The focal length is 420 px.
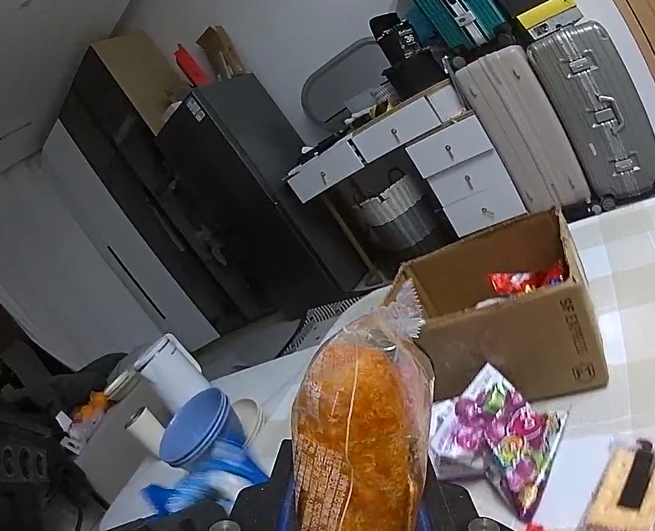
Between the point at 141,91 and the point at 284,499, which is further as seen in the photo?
the point at 141,91

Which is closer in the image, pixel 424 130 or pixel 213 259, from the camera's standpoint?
pixel 424 130

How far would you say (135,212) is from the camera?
3.358 metres

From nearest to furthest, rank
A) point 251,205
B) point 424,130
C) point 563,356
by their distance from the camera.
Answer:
1. point 563,356
2. point 424,130
3. point 251,205

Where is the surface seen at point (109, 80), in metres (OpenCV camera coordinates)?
(-1.693, -1.550, 2.712)

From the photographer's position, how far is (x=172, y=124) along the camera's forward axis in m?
2.570

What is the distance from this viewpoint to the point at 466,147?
1.907 meters

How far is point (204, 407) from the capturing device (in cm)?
75.6

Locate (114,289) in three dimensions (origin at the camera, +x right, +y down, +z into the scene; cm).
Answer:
(-214.3, 15.2, 379.1)

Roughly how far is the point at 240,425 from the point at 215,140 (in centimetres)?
214.4

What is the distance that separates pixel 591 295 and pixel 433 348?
0.722 feet

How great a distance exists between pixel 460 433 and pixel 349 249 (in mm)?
2452

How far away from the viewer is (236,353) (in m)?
3.019

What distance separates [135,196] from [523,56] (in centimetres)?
301.2

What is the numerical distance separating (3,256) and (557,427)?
14.354 feet

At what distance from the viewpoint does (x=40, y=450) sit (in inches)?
6.88

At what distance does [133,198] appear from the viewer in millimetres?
3288

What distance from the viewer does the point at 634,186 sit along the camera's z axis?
5.004 feet

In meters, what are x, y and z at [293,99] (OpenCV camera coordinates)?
(-0.253, -1.220, 2.832)

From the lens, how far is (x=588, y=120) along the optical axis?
1.517 metres

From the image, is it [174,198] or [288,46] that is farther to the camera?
[174,198]

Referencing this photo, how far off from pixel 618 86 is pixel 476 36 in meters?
0.677

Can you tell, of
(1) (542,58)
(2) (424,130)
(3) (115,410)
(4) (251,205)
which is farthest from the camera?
(4) (251,205)
